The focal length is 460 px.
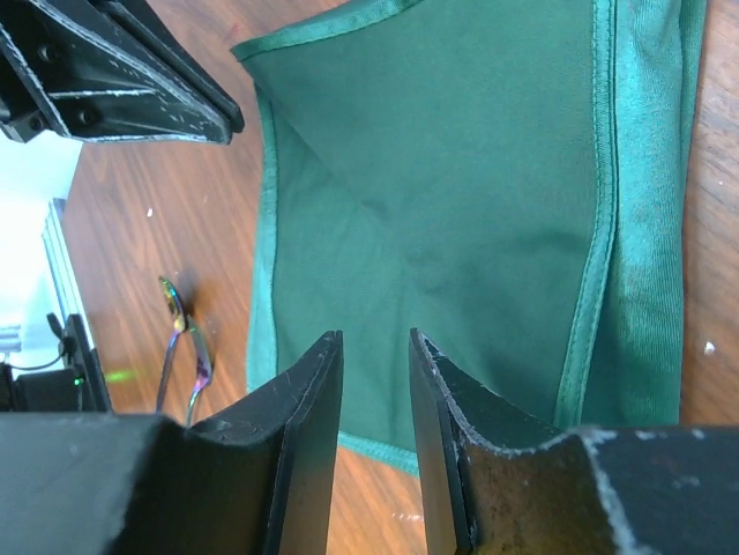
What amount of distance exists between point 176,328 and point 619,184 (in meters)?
0.35

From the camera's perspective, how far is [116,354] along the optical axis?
498mm

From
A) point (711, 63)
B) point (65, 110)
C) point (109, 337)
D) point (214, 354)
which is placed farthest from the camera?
point (109, 337)

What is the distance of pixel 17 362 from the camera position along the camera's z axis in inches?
30.21

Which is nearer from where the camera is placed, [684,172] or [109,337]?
[684,172]

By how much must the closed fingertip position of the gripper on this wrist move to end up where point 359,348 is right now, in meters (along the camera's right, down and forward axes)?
(-0.009, 0.016, 0.096)

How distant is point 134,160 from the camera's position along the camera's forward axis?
46.1cm

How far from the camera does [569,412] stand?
0.555 ft

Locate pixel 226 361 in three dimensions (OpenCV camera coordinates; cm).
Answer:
(-11.4, 5.8, 34.1)

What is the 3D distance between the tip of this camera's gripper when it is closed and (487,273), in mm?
70

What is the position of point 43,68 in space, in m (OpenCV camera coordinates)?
(-0.145, -0.093, 0.194)

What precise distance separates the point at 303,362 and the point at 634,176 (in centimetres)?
12.8

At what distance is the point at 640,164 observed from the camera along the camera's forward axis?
6.04 inches

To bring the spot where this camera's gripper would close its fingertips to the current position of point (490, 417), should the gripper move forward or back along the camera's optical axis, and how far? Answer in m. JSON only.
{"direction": "back", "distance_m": 0.072}

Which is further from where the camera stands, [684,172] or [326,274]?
[326,274]

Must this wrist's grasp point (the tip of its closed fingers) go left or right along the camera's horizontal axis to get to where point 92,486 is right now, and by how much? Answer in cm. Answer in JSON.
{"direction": "left", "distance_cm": 1.8}

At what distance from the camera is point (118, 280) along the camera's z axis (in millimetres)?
491

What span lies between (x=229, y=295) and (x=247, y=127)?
12.2 cm

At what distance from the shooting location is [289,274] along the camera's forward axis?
0.934ft

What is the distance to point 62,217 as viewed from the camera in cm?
63.8

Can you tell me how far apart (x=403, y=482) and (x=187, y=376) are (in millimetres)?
235

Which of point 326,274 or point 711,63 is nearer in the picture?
point 711,63

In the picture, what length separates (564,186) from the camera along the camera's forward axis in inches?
6.81

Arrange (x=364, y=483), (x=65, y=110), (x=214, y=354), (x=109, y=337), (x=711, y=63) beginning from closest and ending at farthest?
1. (x=711, y=63)
2. (x=65, y=110)
3. (x=364, y=483)
4. (x=214, y=354)
5. (x=109, y=337)

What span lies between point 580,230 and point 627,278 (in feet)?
0.08

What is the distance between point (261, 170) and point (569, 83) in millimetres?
205

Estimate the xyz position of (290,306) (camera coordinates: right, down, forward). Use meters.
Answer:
(-0.055, 0.014, 0.284)
